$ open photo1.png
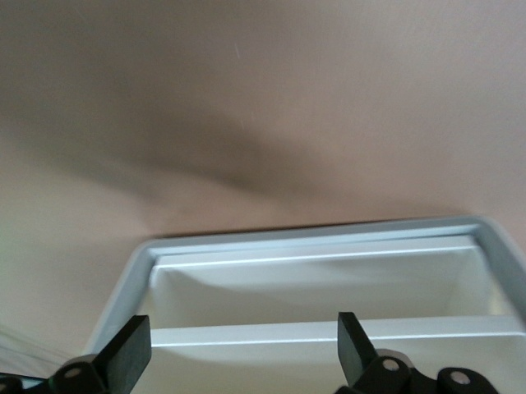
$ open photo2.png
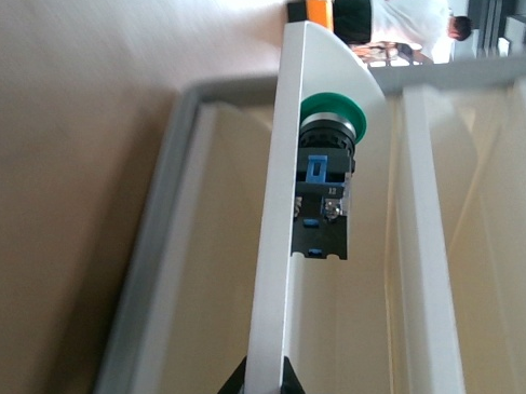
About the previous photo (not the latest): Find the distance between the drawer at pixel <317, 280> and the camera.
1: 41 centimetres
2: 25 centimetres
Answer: 2
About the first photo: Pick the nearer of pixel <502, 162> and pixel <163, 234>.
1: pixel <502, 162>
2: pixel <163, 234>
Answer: 1
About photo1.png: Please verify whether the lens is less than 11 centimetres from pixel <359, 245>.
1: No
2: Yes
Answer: 1
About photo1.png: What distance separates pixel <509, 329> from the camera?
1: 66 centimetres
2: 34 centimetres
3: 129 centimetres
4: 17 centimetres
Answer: 4
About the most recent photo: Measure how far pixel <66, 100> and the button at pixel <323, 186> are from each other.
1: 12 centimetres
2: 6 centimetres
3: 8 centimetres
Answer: 1
